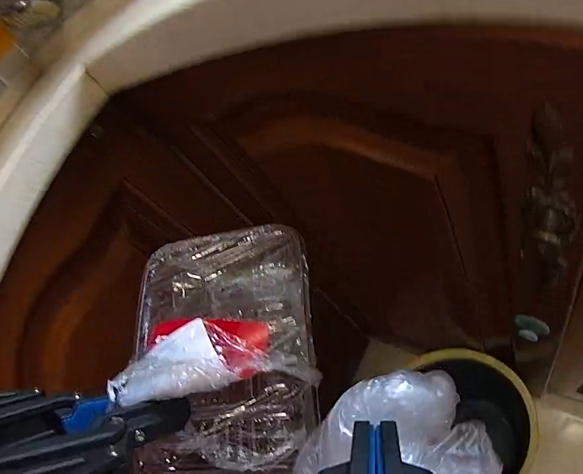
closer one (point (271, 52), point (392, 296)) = point (271, 52)
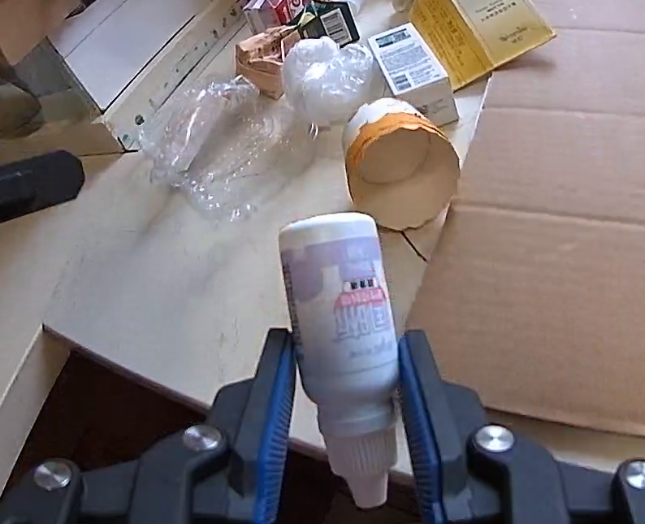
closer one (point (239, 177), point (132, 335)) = point (132, 335)
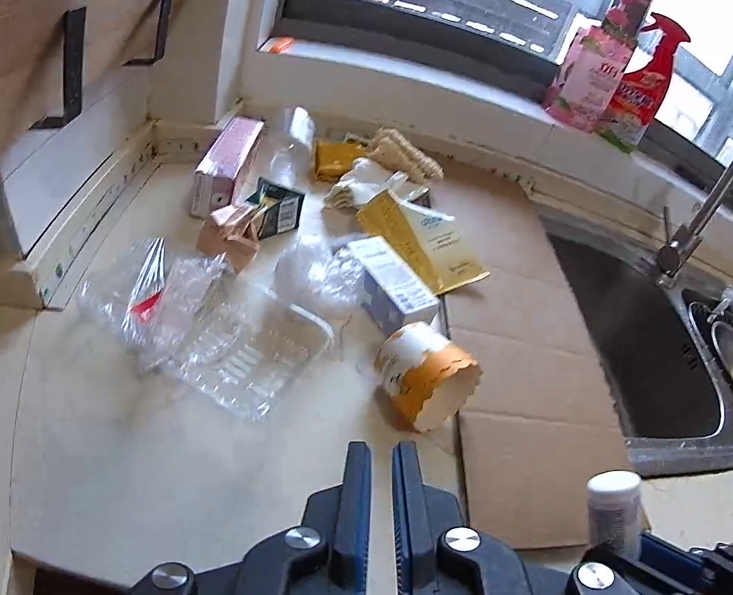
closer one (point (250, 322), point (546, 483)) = point (546, 483)
